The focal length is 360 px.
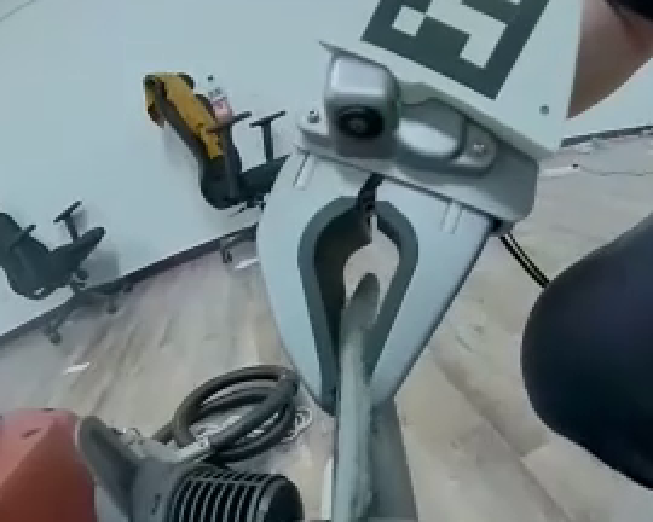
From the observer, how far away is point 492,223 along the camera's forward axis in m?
0.153

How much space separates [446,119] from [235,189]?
2250 mm

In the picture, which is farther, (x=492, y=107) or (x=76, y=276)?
(x=76, y=276)

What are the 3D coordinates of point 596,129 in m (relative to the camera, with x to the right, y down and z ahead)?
(2.426, -1.316, 2.952)

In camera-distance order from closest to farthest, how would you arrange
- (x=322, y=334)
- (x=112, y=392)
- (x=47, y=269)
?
(x=322, y=334) → (x=112, y=392) → (x=47, y=269)

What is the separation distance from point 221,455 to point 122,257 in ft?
7.712

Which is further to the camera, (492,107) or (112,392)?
(112,392)

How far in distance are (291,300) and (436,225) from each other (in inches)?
2.86

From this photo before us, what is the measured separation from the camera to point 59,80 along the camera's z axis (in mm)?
2225

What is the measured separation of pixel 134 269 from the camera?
8.372 feet

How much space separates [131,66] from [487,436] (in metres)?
2.944

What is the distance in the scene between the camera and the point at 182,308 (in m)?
1.682

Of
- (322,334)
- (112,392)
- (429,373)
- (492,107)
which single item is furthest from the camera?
(112,392)

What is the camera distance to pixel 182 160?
2.519 meters

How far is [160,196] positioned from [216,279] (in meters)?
0.965

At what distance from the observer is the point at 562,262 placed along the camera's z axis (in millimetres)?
1126

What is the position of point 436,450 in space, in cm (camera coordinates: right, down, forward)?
(19.6, 32.4, 56.1)

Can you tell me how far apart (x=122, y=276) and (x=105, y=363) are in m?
1.425

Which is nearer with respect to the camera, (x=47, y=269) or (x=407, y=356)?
(x=407, y=356)

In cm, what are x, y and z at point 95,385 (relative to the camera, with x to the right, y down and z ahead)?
(-84.6, 41.9, 113.8)

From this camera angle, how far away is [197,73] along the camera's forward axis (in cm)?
245.3

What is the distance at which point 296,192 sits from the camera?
0.175m

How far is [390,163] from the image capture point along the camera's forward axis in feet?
0.523
